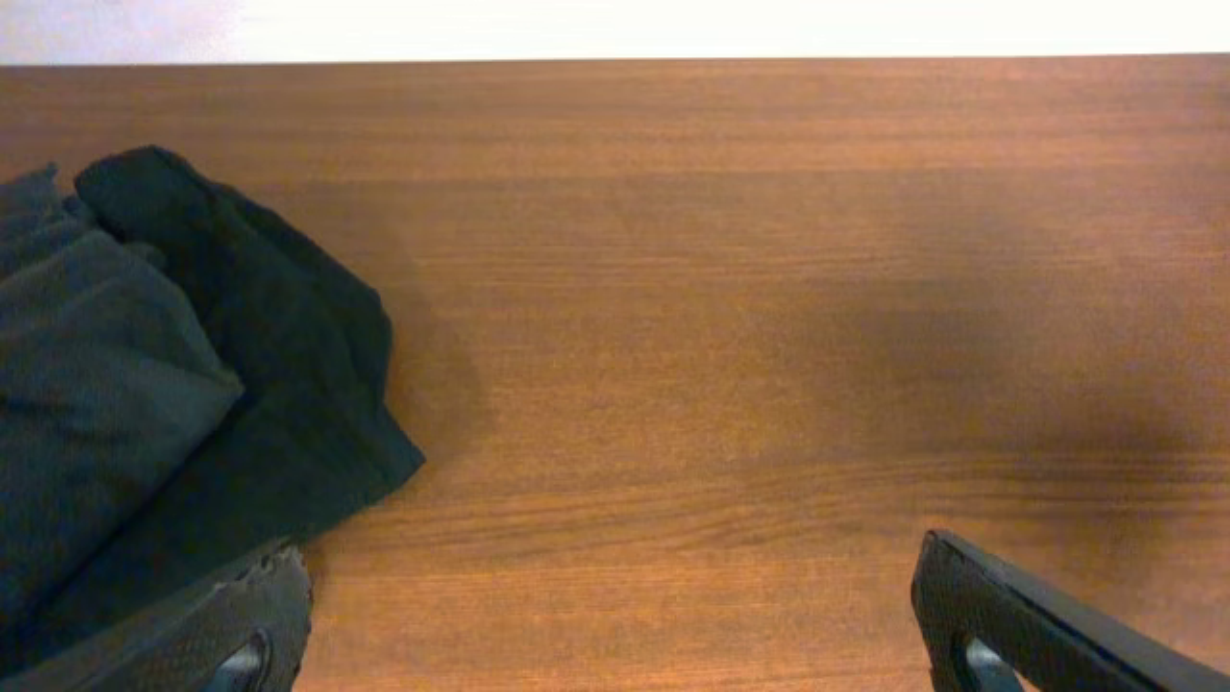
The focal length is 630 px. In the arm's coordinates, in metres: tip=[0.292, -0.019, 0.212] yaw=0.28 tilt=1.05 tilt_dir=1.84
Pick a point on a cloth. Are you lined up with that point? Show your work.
Cloth: at (122, 391)
Spot straight below the gripper: below the picture
Error right in the picture: about -0.193 m
Error up in the picture: about 0.096 m
Picture right, in the arm's axes = (cos(yaw), sin(yaw)) = (cos(0.28), sin(0.28)) = (0.961, 0.276)
Picture up, in the arm's axes = (-sin(yaw), cos(yaw)) = (-0.276, 0.961)
Move = error right * picture right + error up * picture up = -0.193 * (0.961, 0.276) + 0.096 * (-0.276, 0.961) = (-0.212, 0.039) m
New position = tip + move = (0.292, -0.019) + (-0.212, 0.039) = (0.080, 0.020) m
Length of the move = sqrt((-0.212)^2 + 0.039^2) = 0.216 m
Lined up (within 0.02 m)? 0.216 >= 0.02, so no
